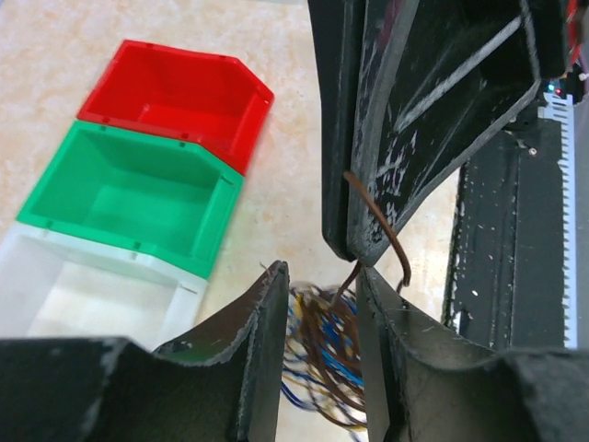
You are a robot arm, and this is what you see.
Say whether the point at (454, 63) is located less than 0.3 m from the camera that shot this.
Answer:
yes
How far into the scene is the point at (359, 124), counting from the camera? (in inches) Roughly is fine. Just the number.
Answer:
4
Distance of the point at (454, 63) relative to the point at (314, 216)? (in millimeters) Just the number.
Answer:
353
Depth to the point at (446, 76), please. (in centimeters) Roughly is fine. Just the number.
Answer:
10
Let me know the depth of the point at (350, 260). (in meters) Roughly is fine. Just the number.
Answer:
0.11
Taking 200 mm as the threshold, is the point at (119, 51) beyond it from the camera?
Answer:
yes
